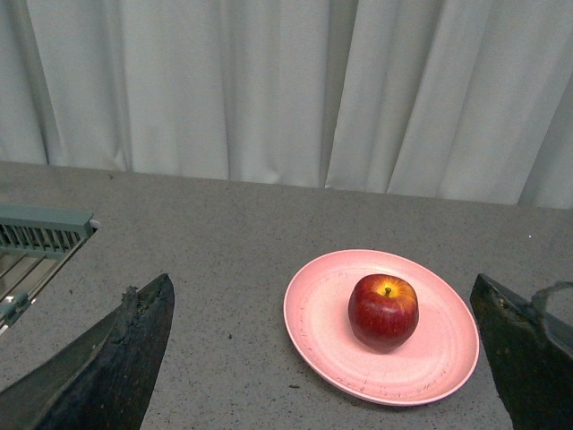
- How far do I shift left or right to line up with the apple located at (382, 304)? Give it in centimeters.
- Right by 9.2 cm.
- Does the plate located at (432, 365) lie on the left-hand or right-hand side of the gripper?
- Right.
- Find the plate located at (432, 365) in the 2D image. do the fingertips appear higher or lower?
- Higher.
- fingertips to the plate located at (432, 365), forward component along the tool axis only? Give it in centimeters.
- 18.4 cm.
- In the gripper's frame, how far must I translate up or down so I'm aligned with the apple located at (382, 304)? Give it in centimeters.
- Down by 19.7 cm.
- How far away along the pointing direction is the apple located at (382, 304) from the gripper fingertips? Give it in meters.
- 0.202 m.
